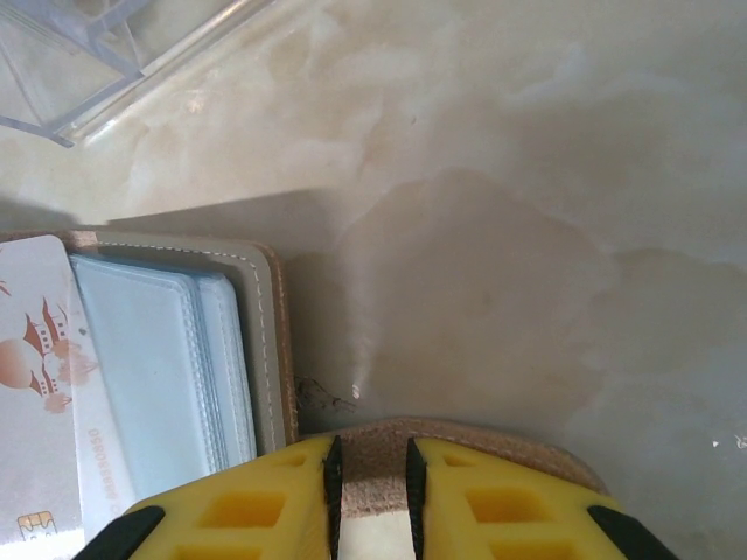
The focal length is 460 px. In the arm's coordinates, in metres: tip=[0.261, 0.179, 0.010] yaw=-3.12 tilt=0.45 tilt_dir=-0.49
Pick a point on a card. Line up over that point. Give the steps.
Card: pixel (65, 484)
Going straight down, the gripper lands at: (376, 458)
Error right in the picture ~ -0.081 m
Error up in the picture ~ -0.021 m
Picture right, in the arm's axes = (cos(yaw), sin(yaw)) = (cos(-3.12), sin(-3.12)) = (-1.000, -0.022)
Picture up, in the arm's axes = (-sin(yaw), cos(yaw)) = (0.022, -1.000)
Move = error right * picture right + error up * picture up = -0.081 * (-1.000, -0.022) + (-0.021) * (0.022, -1.000) = (0.081, 0.023) m
Target = tip + move = (0.261, 0.179) + (0.081, 0.023) = (0.342, 0.202) m
Distance to move = sqrt(0.081**2 + 0.023**2) = 0.084 m
Lined up before the move (within 0.02 m)? 0.084 >= 0.02, so no
